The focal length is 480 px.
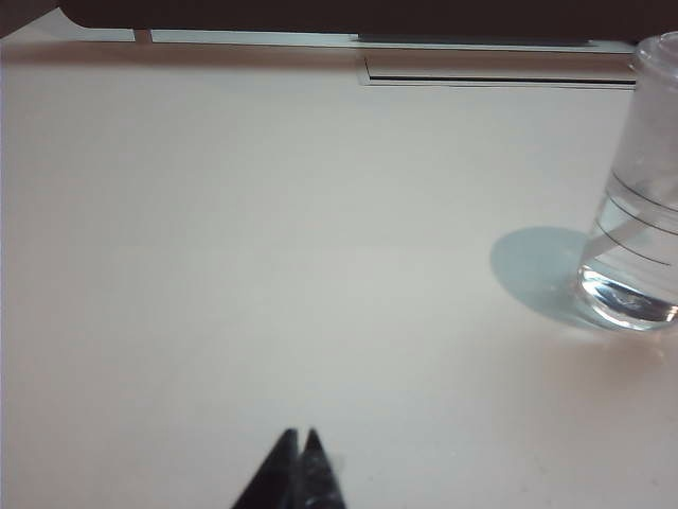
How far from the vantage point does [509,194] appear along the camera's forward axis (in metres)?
0.417

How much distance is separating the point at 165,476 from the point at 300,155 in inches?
12.38

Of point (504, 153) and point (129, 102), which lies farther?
point (129, 102)

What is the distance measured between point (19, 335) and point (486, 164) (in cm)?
39.1

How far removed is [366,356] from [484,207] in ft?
0.624

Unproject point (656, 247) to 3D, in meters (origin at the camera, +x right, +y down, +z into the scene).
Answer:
(0.165, -0.004, 0.259)

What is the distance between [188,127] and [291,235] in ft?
0.719

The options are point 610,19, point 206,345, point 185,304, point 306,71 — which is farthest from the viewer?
point 610,19

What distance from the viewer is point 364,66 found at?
2.192 feet

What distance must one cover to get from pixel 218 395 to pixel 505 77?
22.77 inches

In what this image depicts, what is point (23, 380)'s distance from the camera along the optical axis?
25.4 cm

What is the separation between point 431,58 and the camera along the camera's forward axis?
70.3 cm

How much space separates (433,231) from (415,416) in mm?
164

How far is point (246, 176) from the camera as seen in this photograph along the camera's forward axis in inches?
16.82

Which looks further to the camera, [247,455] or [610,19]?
[610,19]

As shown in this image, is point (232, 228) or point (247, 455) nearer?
point (247, 455)

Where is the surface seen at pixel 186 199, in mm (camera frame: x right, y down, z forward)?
(-132, -46, 395)

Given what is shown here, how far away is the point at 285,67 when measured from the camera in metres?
0.653

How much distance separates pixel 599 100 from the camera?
0.598 m

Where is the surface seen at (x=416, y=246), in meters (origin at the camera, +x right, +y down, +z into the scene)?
(0.051, -0.007, 0.356)

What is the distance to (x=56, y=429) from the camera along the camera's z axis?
23.3 centimetres

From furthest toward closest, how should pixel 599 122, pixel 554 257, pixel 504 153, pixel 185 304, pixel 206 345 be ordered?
pixel 599 122 > pixel 504 153 > pixel 554 257 > pixel 185 304 > pixel 206 345

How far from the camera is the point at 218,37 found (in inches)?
28.17
